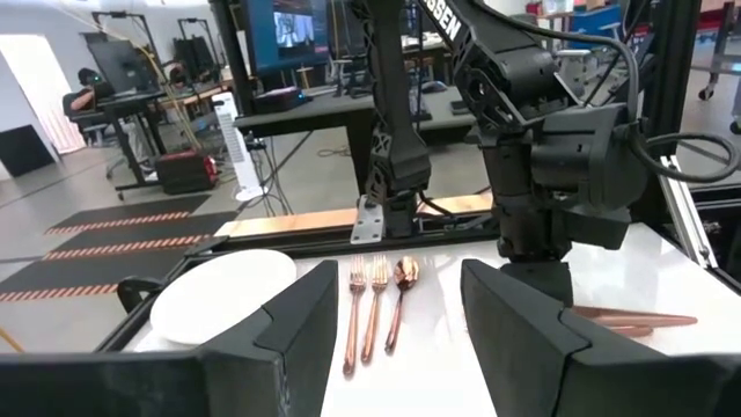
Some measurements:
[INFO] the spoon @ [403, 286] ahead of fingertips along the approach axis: 33.9 centimetres
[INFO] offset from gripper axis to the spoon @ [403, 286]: 2.8 centimetres to the right / 20.8 centimetres down
